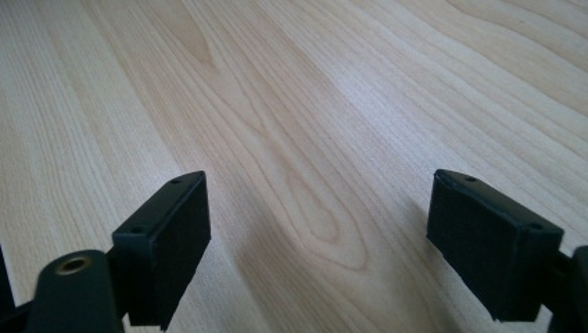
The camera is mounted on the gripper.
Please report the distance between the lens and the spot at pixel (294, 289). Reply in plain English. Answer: From the viewpoint of this photo, the spot at pixel (294, 289) is 105 millimeters away.
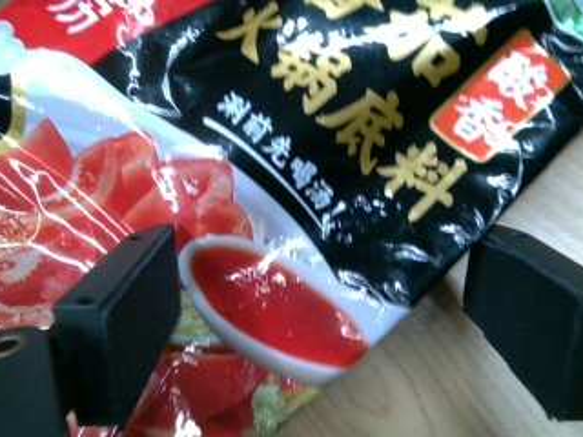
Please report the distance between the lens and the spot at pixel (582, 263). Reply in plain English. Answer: From the viewpoint of this photo, the spot at pixel (582, 263) is 108 millimeters away.
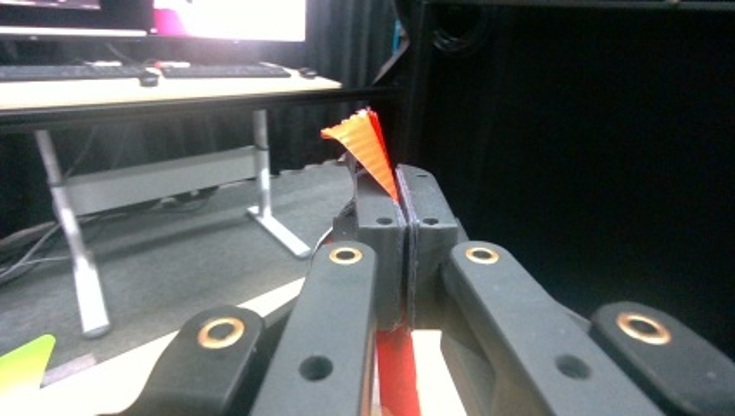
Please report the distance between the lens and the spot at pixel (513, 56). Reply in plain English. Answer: From the viewpoint of this photo, the spot at pixel (513, 56) is 1051 millimeters away.
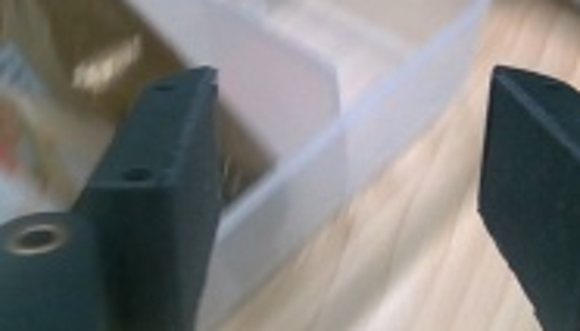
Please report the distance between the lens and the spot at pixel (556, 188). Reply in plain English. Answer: From the viewpoint of this photo, the spot at pixel (556, 188) is 86 millimeters away.
